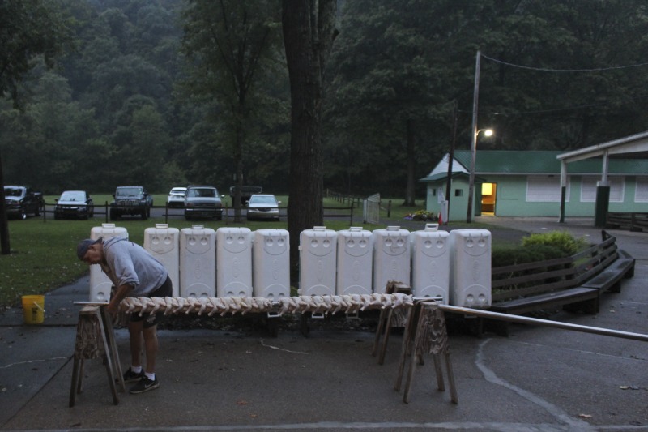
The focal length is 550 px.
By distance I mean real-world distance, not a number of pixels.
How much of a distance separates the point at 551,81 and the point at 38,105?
61270 millimetres

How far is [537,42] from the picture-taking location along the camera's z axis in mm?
45938

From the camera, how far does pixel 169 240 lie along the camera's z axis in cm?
702

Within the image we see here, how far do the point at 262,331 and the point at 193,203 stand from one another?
22046mm

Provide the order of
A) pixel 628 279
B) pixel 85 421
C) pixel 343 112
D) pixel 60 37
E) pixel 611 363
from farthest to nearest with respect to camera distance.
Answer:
pixel 343 112, pixel 60 37, pixel 628 279, pixel 611 363, pixel 85 421

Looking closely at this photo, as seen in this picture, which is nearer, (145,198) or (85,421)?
(85,421)

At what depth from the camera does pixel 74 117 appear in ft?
248

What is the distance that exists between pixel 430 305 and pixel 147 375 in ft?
8.80

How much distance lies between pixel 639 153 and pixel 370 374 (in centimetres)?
2530

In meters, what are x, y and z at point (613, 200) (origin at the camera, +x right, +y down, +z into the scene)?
(17.85, -0.95, 34.19)

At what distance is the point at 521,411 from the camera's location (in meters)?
4.88

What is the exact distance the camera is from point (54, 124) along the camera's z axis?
73.6 metres

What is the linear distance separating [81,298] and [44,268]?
3.30 m

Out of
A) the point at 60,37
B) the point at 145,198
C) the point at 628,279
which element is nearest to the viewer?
the point at 628,279

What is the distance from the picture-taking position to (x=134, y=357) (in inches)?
208

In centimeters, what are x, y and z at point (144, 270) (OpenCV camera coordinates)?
(-163, 49, 505)

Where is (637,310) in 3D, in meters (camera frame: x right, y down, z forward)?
(5.21, 1.58, 9.23)

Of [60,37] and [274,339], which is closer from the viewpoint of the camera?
[274,339]

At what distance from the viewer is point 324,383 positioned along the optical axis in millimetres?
5469

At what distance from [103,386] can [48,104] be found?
77.4 m

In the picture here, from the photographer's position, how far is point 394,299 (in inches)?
217

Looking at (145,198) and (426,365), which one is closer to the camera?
(426,365)

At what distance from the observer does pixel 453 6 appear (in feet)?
154
